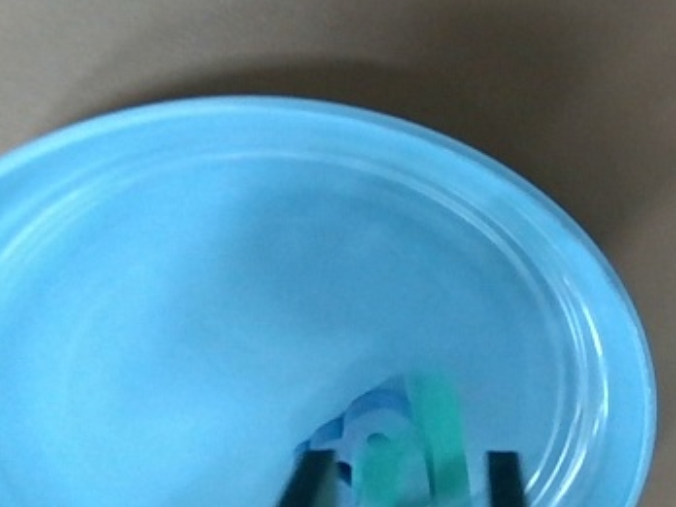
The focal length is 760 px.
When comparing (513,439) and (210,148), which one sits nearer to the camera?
(210,148)

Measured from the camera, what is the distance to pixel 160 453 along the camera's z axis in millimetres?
217

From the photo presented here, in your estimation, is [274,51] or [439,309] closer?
[274,51]

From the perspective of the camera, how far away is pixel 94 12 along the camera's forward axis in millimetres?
168

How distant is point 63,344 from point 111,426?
27 mm

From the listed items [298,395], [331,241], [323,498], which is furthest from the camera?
[298,395]

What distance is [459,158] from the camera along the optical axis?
6.02 inches

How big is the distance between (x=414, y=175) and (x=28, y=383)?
0.11 metres

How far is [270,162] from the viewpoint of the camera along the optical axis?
0.562 feet

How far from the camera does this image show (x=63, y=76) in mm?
175

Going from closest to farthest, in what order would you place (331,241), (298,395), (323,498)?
(323,498)
(331,241)
(298,395)

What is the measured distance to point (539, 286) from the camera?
183 mm

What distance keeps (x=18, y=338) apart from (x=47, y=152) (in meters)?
0.06

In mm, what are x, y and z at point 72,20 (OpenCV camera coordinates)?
(-56, -50, 169)

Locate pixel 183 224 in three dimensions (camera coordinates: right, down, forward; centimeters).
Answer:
(-3.5, -0.7, 18.3)

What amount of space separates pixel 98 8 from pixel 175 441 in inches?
4.49

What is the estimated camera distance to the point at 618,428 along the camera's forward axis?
0.19m

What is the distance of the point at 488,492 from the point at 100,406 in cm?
11.3

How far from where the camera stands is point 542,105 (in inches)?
6.90

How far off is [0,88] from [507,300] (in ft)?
0.42

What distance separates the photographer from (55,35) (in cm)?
17.0

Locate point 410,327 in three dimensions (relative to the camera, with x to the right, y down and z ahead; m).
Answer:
(0.019, 0.019, 0.197)

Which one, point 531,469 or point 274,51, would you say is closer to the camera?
point 274,51
